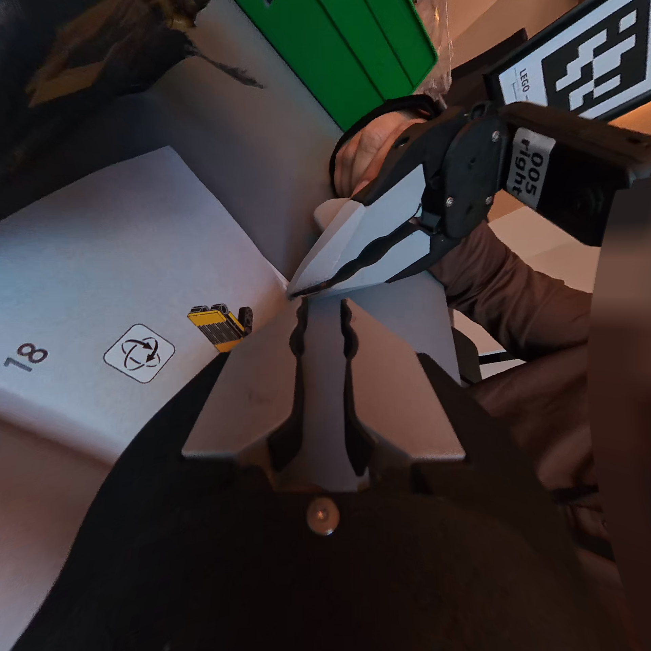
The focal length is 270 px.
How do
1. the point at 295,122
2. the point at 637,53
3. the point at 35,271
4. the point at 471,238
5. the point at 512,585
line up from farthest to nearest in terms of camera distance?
the point at 637,53
the point at 471,238
the point at 295,122
the point at 35,271
the point at 512,585

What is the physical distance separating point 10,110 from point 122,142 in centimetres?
9.2

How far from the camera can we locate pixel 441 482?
0.058 meters

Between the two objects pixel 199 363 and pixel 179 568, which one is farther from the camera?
pixel 199 363

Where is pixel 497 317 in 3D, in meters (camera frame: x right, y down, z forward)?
(0.251, -0.012, 0.398)

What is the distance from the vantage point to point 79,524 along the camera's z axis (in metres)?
0.082

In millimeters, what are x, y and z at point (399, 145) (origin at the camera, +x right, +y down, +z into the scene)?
(40, -97, 148)

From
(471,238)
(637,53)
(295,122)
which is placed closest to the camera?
(295,122)

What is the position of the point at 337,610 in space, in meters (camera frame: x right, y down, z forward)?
(0.002, 0.041, 0.040)

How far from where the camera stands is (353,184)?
208 mm

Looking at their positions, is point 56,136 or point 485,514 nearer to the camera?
point 485,514

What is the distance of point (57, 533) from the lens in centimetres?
7.9

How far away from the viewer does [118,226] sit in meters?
0.112

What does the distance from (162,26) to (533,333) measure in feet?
1.495

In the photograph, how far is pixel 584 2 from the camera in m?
0.484

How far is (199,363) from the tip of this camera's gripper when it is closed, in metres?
0.071

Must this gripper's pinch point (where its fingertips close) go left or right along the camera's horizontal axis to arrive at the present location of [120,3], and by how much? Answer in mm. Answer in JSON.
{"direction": "left", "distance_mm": 42}

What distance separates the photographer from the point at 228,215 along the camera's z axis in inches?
6.08

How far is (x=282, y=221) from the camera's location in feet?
0.616

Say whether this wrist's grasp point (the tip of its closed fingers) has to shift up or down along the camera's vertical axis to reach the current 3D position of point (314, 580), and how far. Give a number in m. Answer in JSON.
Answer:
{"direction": "down", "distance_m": 0.055}

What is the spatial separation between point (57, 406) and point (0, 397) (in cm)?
1.3

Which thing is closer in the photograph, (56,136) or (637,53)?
(56,136)

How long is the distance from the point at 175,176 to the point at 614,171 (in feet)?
0.655

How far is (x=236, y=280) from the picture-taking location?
14.5 cm

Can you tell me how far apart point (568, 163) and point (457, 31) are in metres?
5.899

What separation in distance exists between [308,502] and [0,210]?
0.429 feet

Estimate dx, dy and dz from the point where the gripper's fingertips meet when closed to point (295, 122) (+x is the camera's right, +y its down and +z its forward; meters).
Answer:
(-0.026, -0.160, 0.083)
